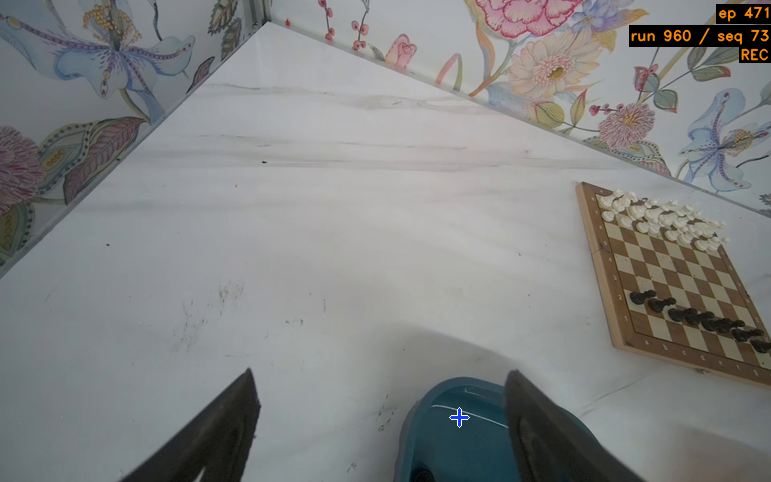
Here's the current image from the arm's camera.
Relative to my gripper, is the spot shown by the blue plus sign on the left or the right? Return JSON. {"answer": "right"}
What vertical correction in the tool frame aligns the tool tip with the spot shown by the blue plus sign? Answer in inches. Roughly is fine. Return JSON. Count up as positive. {"up_in": -7}
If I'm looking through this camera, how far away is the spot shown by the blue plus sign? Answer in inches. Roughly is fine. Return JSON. {"answer_in": 10}
